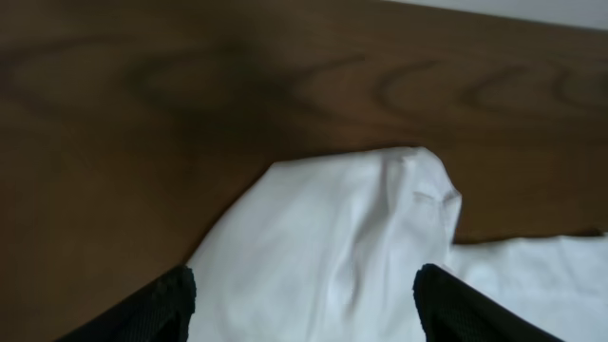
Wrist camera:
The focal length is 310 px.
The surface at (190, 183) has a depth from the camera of 223 mm.
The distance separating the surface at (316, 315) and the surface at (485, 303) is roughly 181 mm.
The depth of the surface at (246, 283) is 218 mm.
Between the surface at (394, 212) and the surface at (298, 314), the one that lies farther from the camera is the surface at (394, 212).
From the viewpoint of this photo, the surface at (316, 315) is 227 mm away.
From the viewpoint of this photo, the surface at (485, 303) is 67 mm away.
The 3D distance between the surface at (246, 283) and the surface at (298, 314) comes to 45 mm.
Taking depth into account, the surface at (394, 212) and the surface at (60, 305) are 244 mm apart.
